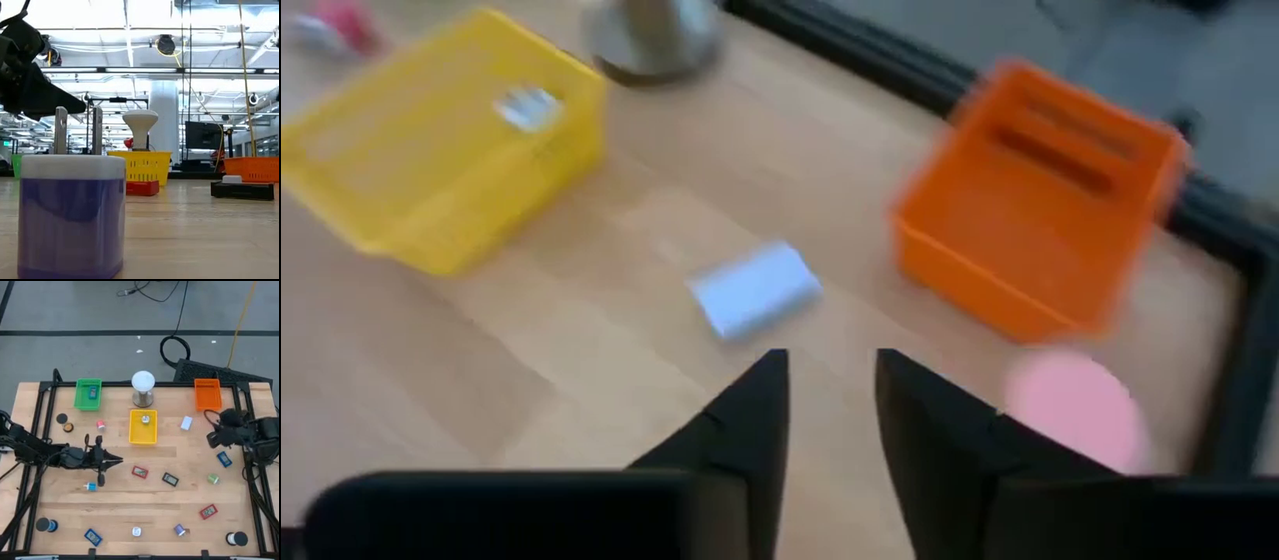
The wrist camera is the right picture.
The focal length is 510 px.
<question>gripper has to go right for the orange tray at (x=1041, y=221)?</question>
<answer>Yes</answer>
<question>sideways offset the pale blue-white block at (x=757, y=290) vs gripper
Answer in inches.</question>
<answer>left 1.0</answer>
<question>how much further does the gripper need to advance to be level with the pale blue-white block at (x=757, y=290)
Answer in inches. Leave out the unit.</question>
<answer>6.6</answer>
